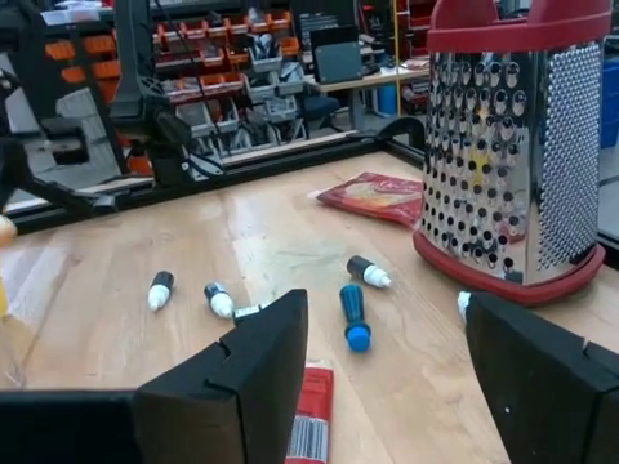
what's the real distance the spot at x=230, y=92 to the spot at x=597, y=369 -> about 233.4 cm
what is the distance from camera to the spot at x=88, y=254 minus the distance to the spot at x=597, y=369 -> about 48.1 cm
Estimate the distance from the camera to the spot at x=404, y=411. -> about 25.2 cm
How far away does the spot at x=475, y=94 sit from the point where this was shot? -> about 28.6 cm
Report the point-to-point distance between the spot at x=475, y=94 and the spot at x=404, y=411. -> about 22.0 cm
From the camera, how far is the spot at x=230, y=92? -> about 222.1 cm
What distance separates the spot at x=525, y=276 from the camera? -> about 29.9 cm
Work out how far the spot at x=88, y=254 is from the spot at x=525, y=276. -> about 50.0 cm
